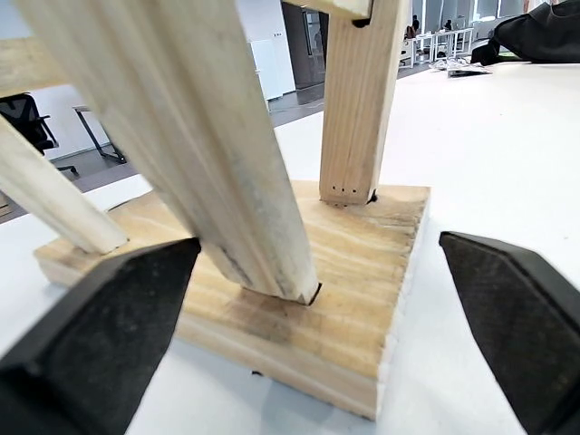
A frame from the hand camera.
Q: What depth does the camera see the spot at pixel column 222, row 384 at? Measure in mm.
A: Roughly 118 mm
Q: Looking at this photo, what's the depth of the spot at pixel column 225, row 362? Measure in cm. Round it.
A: Roughly 13 cm
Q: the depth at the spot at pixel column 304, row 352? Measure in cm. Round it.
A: Roughly 10 cm
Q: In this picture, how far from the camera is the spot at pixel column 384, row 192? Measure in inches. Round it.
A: Roughly 8 in
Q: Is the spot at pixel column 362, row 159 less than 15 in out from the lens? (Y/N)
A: Y
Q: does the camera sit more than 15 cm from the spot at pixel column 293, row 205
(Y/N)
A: N
